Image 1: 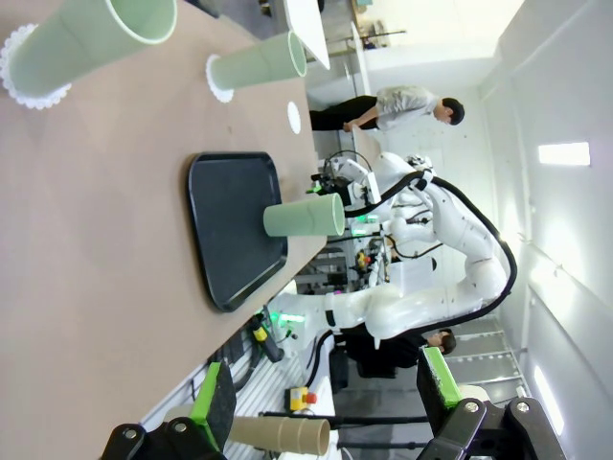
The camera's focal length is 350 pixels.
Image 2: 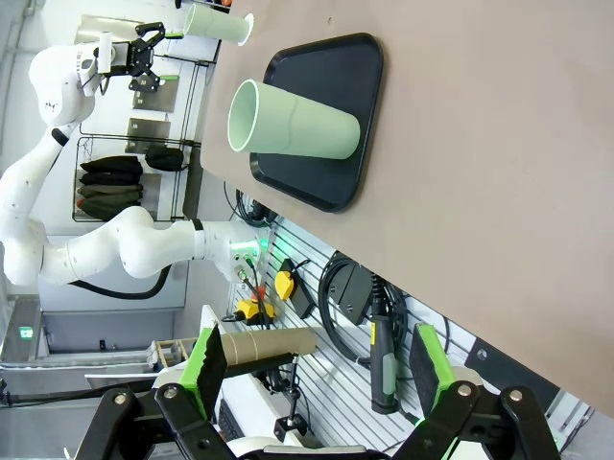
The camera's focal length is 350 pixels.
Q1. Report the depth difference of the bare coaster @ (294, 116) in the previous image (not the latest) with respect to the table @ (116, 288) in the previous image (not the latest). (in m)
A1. 0.65 metres

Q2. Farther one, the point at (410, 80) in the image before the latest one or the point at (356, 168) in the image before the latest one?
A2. the point at (410, 80) in the image before the latest one

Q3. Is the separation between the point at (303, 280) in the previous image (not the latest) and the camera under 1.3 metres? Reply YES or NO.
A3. NO

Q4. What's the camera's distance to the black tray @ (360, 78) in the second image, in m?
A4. 0.45 metres

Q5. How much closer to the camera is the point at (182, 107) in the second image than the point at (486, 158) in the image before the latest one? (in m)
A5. 0.83 metres

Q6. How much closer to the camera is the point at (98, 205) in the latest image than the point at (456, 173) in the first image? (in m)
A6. 1.41 metres

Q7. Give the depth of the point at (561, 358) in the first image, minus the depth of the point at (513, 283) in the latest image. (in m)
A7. 2.40 metres

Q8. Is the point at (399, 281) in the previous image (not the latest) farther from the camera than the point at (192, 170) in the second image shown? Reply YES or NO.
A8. NO

